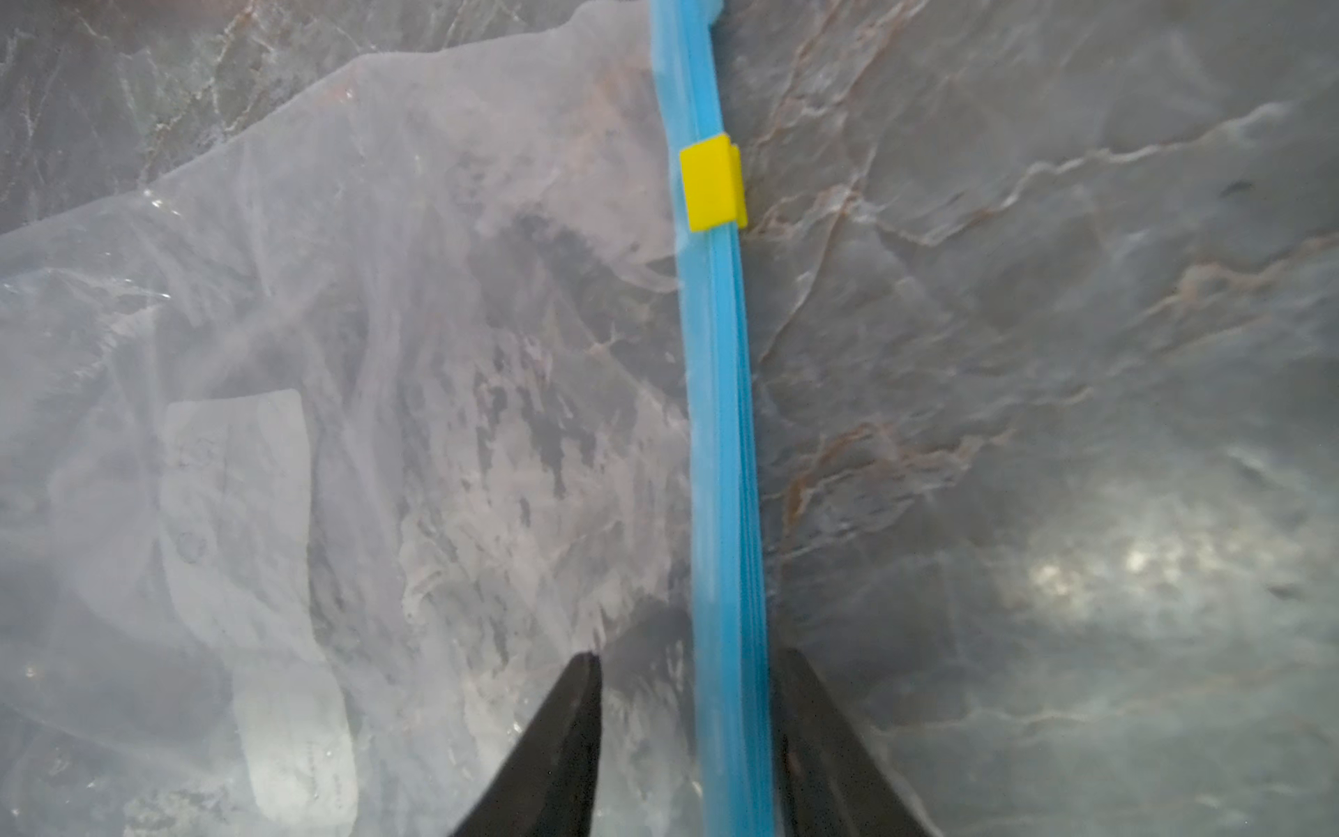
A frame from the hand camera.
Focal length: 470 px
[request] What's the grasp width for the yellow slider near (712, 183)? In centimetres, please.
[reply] about 1.1 centimeters
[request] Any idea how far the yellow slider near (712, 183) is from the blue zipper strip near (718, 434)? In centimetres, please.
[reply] about 4.4 centimeters
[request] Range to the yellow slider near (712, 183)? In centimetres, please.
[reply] about 8.6 centimeters
